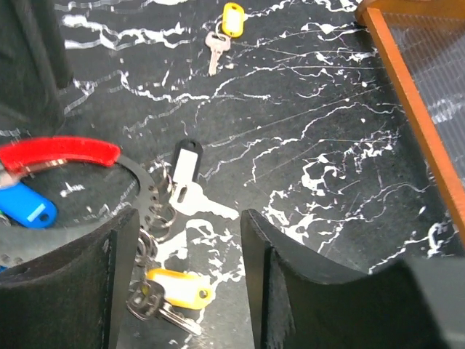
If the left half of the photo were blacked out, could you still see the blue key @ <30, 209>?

no

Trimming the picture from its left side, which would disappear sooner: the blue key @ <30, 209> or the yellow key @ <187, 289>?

the blue key

